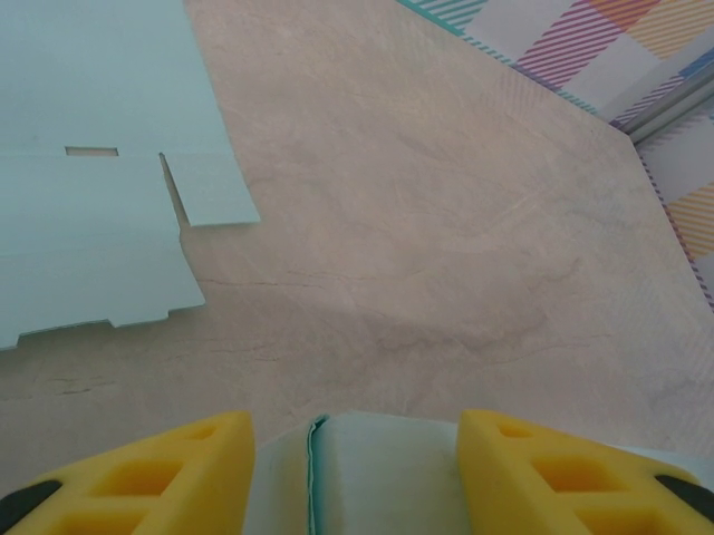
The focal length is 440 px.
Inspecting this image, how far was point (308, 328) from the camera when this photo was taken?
0.210 metres

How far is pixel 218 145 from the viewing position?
0.751 feet

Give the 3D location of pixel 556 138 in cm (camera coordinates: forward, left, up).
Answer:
(46.6, -22.0, 13.9)

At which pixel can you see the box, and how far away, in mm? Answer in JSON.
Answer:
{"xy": [379, 468], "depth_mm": 90}

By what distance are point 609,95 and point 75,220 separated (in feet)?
2.153

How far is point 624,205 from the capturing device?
1.586 ft

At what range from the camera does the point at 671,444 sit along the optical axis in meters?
0.327

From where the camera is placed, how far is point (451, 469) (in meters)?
0.092

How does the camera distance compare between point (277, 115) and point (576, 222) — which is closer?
point (277, 115)

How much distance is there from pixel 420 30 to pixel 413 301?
0.292 metres

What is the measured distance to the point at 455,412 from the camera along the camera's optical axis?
0.769 feet

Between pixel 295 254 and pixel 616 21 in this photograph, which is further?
pixel 616 21

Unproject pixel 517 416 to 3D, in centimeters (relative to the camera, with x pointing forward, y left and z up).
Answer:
(25.7, -9.8, -8.7)

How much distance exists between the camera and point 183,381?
6.72 inches

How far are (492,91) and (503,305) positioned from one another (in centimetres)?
24.7

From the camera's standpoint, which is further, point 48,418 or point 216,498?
point 48,418

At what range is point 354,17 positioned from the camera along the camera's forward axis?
0.358m

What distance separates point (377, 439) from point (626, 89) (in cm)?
67.0
